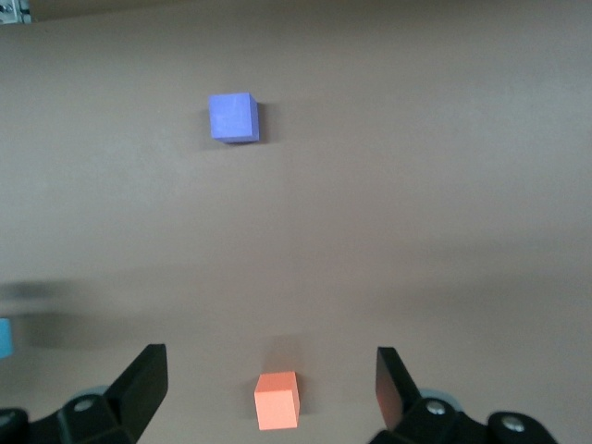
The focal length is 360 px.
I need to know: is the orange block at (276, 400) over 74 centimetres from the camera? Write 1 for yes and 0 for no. 0
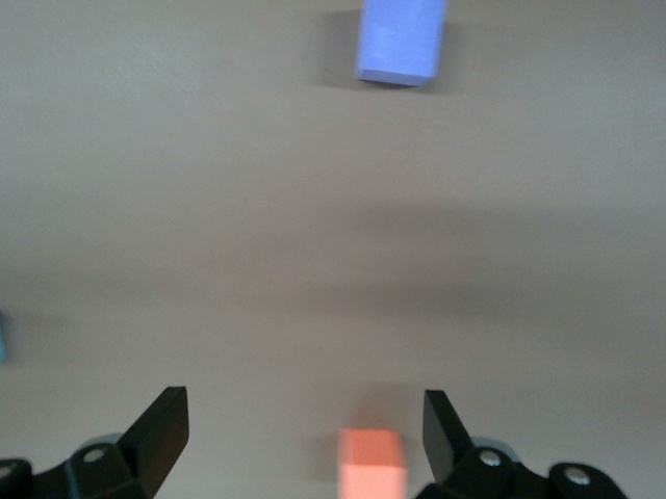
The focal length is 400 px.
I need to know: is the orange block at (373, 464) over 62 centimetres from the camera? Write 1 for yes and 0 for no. 0
